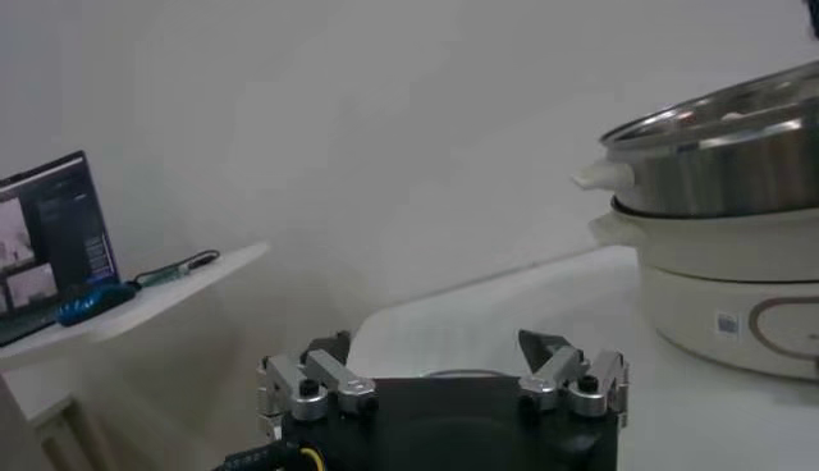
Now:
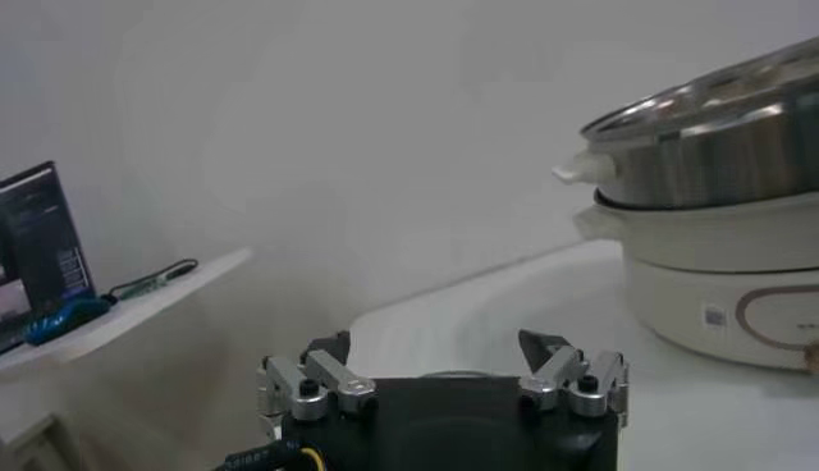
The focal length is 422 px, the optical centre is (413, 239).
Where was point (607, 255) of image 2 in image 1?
[623, 261]
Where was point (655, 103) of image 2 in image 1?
[675, 113]
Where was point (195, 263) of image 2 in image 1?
[216, 254]
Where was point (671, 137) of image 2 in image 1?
[689, 148]
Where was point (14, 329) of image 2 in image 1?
[43, 310]
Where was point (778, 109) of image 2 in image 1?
[798, 124]
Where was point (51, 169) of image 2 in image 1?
[82, 158]
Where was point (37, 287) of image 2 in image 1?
[64, 271]
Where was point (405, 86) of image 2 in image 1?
[425, 89]
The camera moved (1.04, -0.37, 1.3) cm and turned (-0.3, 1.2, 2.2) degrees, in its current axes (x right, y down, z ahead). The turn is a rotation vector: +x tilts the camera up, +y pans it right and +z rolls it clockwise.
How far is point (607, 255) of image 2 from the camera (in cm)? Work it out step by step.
Same point in image 1: (623, 261)
Lens distortion: small
Without the rotation = (623, 261) rotated by (0.3, -1.2, -2.2) degrees = (613, 251)
Disparity in x = 613 − 607 = 6 px, too small to triangulate
Depth ≈ 65.8 cm
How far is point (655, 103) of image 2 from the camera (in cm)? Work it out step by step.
Same point in image 1: (675, 113)
Lens distortion: small
Without the rotation = (675, 113) rotated by (0.3, -1.2, -2.2) degrees = (658, 102)
Disparity in x = 658 − 655 = 3 px, too small to triangulate
Depth ≈ 48.9 cm
